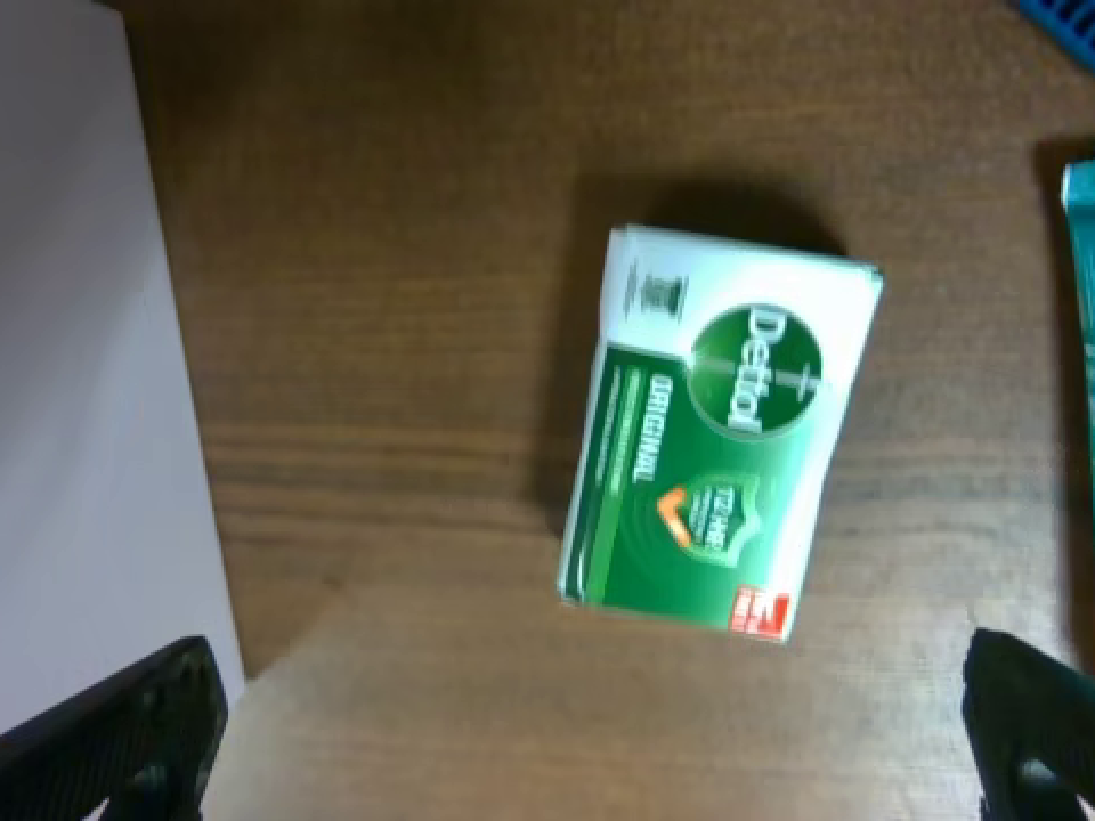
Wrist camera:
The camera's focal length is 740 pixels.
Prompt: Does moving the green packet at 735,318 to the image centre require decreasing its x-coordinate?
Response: Yes

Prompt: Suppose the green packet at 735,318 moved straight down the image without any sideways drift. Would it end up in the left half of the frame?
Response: No

